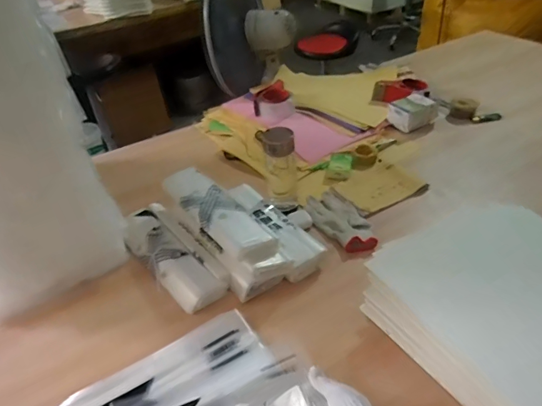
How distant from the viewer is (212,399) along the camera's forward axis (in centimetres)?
60.7

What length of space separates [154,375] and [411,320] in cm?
38.5

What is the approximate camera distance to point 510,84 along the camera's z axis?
128.4 centimetres

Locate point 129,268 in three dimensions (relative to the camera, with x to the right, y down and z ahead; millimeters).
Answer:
(-276, 127, 854)

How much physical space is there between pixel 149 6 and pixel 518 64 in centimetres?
189.8

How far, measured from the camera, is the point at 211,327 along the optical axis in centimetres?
73.0

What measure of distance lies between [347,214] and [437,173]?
0.25 meters

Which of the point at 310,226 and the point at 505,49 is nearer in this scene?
the point at 310,226

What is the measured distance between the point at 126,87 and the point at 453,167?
7.141ft

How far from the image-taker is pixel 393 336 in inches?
25.43

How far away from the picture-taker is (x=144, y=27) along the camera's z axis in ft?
7.99

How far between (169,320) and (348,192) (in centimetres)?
48.9

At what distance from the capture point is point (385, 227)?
101.0 cm

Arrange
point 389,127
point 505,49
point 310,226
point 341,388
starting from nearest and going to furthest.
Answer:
point 341,388, point 310,226, point 389,127, point 505,49

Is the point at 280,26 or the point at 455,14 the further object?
the point at 455,14

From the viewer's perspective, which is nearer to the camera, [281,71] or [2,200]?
[2,200]

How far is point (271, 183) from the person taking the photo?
90.6 cm

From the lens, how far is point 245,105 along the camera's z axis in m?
1.33

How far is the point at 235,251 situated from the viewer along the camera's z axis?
2.414 feet

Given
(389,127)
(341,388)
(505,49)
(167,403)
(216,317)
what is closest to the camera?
(341,388)

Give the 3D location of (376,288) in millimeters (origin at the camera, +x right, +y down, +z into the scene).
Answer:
(156, 127, 649)

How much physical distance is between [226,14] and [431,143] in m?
0.81

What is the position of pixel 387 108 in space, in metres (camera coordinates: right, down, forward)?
(0.327, -0.267, 1.232)
